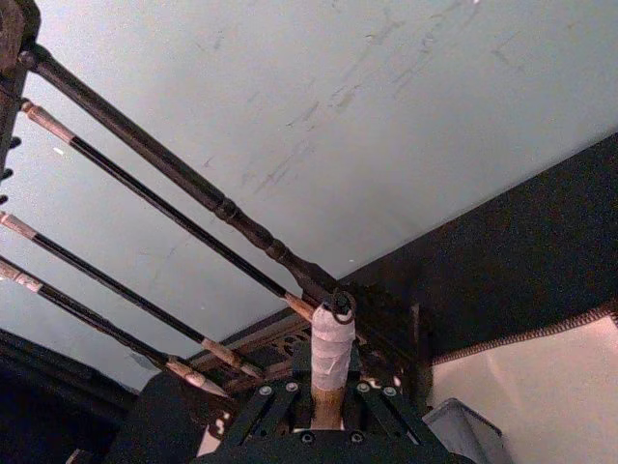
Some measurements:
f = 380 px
**Question:** 43 centimeters: is the surface at (587, 115) farther than that from the camera? (Y/N)
**Answer:** N.

**Question:** 79 centimeters: is the surface at (322, 231) farther than that from the camera? (Y/N)
**Answer:** N.

**Question:** 7.7 centimeters: is the surface at (357, 424) farther than that from the camera? (Y/N)
**Answer:** Y.

**Question:** 60 centimeters: is the surface at (238, 179) farther than that from the camera? (Y/N)
**Answer:** N.

**Question:** 61 centimeters: is the surface at (370, 70) farther than that from the camera? (Y/N)
**Answer:** N.

**Question:** 30 centimeters: is the surface at (583, 362) farther than that from the camera? (Y/N)
**Answer:** N.

**Question:** What's the length of the vector from the surface at (370, 70) to the surface at (587, 115)? Answer in centimeters.
**Answer:** 17.9 centimeters.

**Question:** I'm checking: the surface at (90, 380) further than 48 centimeters from the camera? (Y/N)
**Answer:** Y.

